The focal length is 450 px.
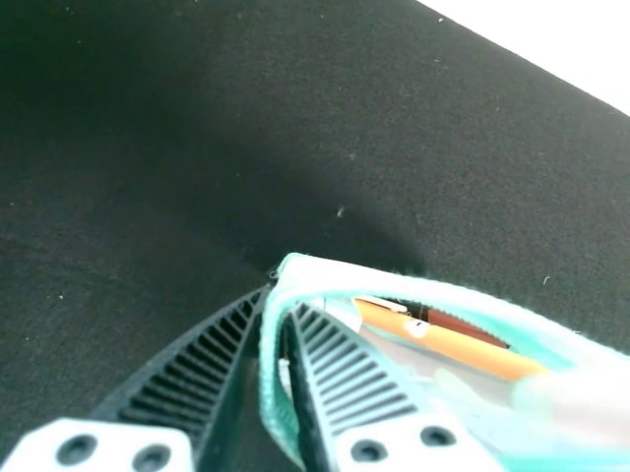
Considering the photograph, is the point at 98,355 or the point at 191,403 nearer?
the point at 191,403

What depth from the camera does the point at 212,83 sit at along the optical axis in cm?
22.1

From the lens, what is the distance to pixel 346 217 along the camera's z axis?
236mm

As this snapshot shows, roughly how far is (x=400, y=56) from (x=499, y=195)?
0.092m

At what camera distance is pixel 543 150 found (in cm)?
24.9

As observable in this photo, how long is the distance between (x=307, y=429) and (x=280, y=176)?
0.501 ft

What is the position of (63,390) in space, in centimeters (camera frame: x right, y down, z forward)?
(-11.6, 7.8, 21.7)

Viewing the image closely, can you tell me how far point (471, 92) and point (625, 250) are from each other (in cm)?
13.2

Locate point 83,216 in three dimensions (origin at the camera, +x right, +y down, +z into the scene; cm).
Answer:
(-10.7, -0.6, 21.7)

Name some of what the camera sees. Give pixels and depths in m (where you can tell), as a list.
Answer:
- orange pen (453, 346): 0.180 m
- dark brown pen (465, 329)
- pouch (335, 270)

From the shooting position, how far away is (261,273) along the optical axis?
0.762 feet

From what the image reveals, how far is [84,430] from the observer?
7.3 centimetres

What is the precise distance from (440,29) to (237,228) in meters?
0.148

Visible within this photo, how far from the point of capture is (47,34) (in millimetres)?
209

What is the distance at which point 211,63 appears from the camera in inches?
8.66

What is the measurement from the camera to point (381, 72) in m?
0.232
